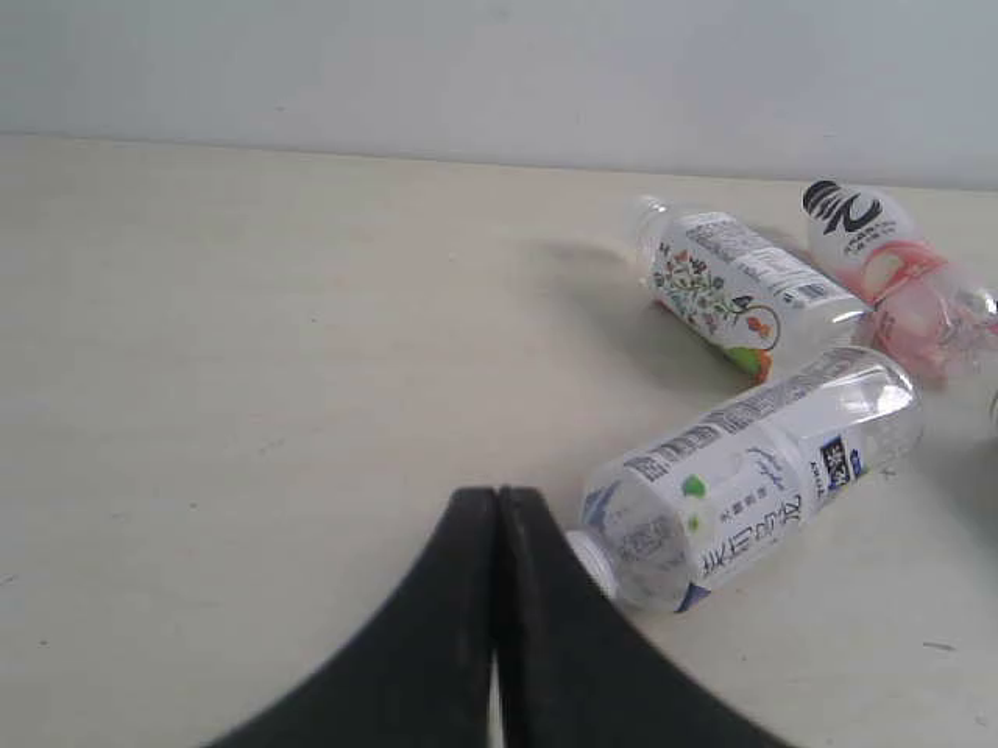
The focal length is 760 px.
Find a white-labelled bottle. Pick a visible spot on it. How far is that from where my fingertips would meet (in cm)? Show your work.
Where the fingertips would meet: at (506, 543), depth ≈ 12.0 cm
White-labelled bottle: at (680, 513), depth ≈ 28.7 cm
Forward = object depth − fingertip depth = 28.7 − 12.0 = 16.7 cm
Right of the fingertips ≈ 6.7 cm
Down from the fingertips ≈ 3.3 cm
Straight-line distance = √(forward² + right² + down²) = √(16.7² + 6.7² + 3.3²) = 18.3 cm
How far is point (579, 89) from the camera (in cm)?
66.0
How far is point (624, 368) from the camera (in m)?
0.456
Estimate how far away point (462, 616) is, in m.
0.080
